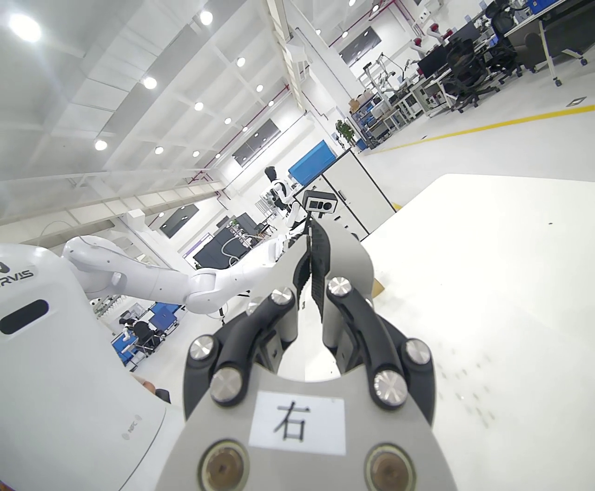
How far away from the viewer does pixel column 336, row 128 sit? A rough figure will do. Close to 592cm.
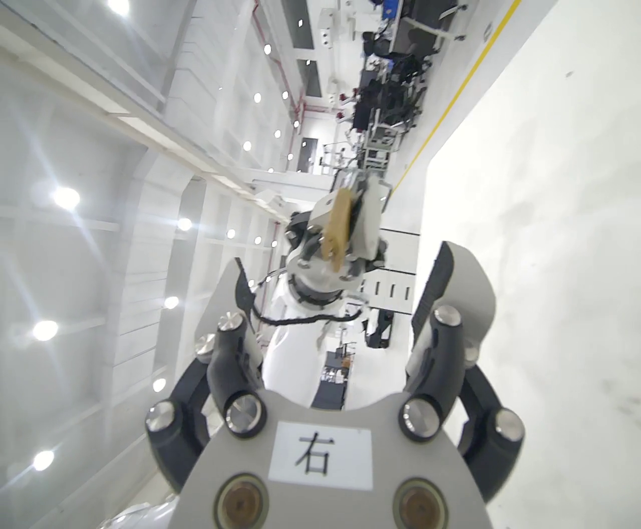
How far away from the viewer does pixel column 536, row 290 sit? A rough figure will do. Close to 22cm.
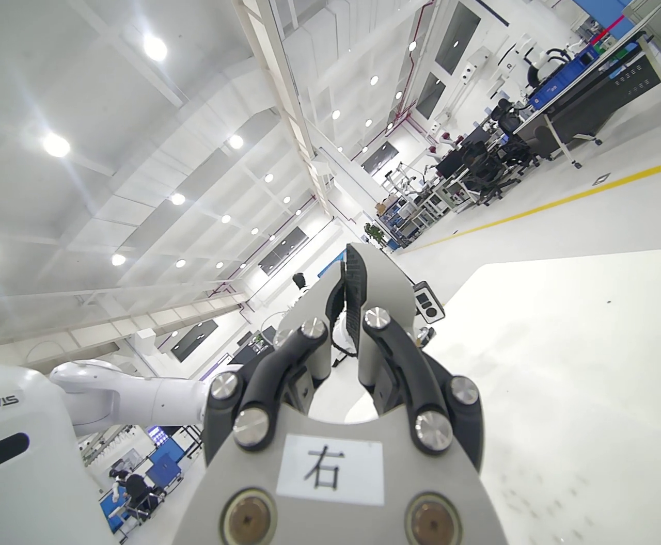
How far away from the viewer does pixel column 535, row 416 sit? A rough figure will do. Close to 27cm.
